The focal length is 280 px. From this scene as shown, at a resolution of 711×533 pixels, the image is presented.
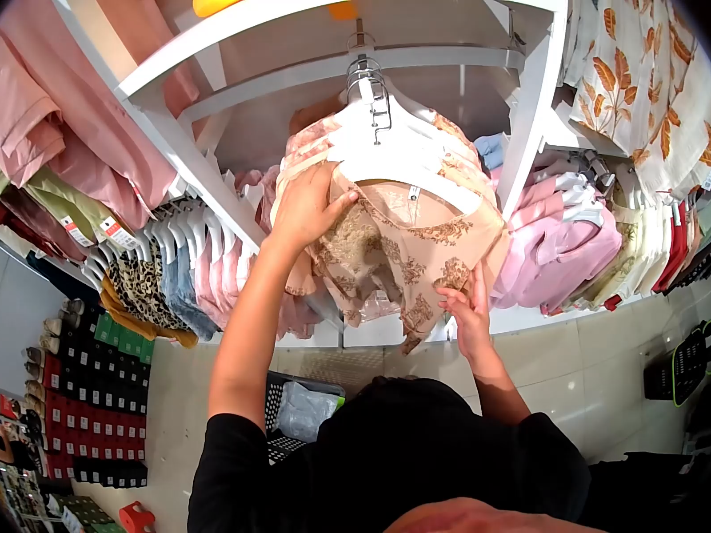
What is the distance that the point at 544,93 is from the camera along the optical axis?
0.236m

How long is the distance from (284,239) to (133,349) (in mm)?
1993

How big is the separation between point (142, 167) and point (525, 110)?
1.936 feet

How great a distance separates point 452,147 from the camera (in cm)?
41.6

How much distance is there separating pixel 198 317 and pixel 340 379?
2.885 feet

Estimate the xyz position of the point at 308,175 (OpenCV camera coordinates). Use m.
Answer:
(-0.067, -0.132, 0.379)

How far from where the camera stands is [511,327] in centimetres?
127.4

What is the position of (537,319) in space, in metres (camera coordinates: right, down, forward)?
(0.971, 0.284, 1.202)

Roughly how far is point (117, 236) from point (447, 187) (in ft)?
1.871

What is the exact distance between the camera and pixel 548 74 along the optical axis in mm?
208

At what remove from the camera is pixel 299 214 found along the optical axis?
1.185 feet

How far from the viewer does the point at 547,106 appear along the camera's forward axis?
25.2cm

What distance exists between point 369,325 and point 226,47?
130.3cm

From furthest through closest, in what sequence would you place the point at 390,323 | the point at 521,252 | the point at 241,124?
the point at 390,323 > the point at 241,124 > the point at 521,252

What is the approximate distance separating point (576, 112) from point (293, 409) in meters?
1.507

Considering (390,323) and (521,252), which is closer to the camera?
(521,252)

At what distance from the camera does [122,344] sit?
4.375 ft

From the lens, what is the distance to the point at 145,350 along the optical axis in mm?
1540

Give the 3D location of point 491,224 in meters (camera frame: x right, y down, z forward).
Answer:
(0.209, -0.064, 0.380)

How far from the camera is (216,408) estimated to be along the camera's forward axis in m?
0.272

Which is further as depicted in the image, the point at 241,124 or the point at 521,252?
the point at 241,124

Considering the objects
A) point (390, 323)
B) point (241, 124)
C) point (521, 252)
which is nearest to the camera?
point (521, 252)
